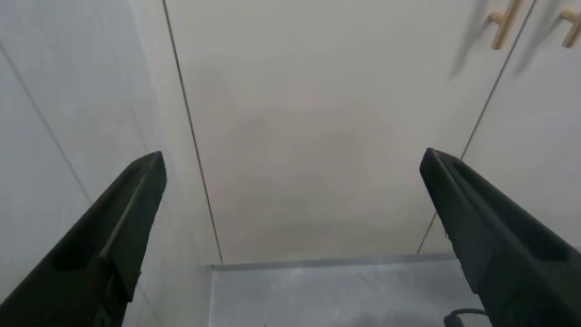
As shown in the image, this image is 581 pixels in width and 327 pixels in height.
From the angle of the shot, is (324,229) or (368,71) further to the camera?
(324,229)

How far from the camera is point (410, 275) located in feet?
2.51

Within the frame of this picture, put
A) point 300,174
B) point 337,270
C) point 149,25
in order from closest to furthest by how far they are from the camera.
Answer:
point 149,25 → point 300,174 → point 337,270

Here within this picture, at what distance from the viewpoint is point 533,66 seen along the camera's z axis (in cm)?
45.3

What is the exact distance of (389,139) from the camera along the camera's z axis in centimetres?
50.8

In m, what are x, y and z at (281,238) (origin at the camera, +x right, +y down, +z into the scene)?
(-0.016, 0.137, 0.633)

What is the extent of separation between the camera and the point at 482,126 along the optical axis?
50.8 centimetres

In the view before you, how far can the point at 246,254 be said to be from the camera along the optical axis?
650mm

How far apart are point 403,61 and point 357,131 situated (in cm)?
10.9

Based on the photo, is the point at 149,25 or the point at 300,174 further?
the point at 300,174

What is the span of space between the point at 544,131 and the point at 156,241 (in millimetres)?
565

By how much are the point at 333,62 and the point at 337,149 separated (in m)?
0.14

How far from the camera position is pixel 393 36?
0.41 meters

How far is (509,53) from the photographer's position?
1.434 feet

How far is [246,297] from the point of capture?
0.71m

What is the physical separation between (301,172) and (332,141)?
0.07 m

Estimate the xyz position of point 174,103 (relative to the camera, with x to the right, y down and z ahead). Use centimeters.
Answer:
(-14.8, -7.5, 43.7)

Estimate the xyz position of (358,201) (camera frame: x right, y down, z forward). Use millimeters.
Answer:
(113, 65, 589)

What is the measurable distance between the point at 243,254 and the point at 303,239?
4.60 inches

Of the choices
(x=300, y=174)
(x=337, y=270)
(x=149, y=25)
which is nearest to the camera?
(x=149, y=25)

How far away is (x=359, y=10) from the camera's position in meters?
0.39

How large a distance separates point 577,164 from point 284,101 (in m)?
0.49
